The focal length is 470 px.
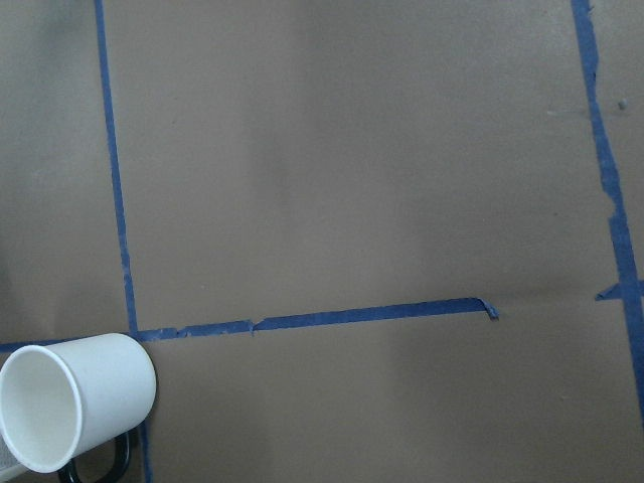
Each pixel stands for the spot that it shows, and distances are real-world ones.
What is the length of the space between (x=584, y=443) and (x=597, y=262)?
0.113 metres

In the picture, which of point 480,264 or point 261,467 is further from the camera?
point 261,467

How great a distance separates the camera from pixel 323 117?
357mm

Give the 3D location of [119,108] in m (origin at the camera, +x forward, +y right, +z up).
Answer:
(0.434, -0.191, 0.123)

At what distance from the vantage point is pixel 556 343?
0.296 metres

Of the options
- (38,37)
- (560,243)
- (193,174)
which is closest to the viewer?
(560,243)

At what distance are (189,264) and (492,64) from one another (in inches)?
11.13

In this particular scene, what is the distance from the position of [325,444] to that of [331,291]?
0.382 ft

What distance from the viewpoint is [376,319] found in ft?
1.115

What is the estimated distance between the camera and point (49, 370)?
37.7cm

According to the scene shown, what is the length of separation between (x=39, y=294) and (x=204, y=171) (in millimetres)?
230

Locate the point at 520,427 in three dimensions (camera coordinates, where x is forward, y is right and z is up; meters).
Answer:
(0.303, 0.129, -0.122)

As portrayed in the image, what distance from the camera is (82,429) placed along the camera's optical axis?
33.5 cm

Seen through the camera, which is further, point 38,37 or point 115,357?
point 38,37

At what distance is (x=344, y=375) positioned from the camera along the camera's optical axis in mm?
349

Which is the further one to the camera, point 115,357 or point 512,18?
point 115,357

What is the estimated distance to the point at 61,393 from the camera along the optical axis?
393mm

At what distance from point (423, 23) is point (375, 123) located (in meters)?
0.076

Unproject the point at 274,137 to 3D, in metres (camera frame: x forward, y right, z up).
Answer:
(0.373, -0.039, 0.082)

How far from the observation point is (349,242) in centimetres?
34.9

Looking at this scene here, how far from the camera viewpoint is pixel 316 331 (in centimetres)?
35.8

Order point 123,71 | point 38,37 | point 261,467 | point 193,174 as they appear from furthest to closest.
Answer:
1. point 38,37
2. point 123,71
3. point 193,174
4. point 261,467

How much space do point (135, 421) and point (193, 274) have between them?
0.438 feet
